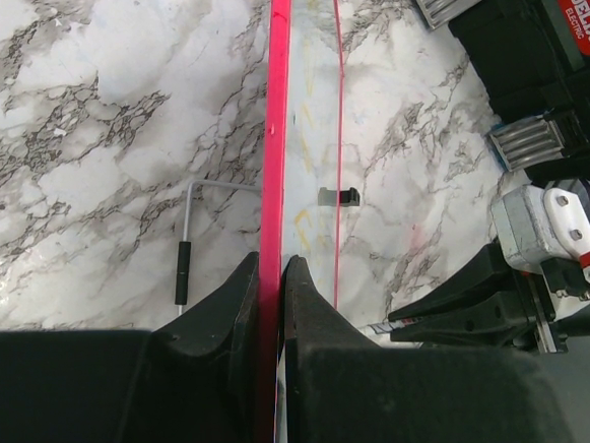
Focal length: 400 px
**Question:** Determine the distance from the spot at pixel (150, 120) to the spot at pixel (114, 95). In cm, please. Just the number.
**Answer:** 3.4

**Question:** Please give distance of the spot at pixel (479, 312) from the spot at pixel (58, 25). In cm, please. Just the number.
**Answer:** 37.7

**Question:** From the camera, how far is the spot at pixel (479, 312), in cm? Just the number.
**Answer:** 27.1

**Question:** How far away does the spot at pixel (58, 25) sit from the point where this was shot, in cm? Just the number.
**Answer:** 30.1

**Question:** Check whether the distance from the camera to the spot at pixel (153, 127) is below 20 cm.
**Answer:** nope

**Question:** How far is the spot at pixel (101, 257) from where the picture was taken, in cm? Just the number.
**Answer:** 30.6

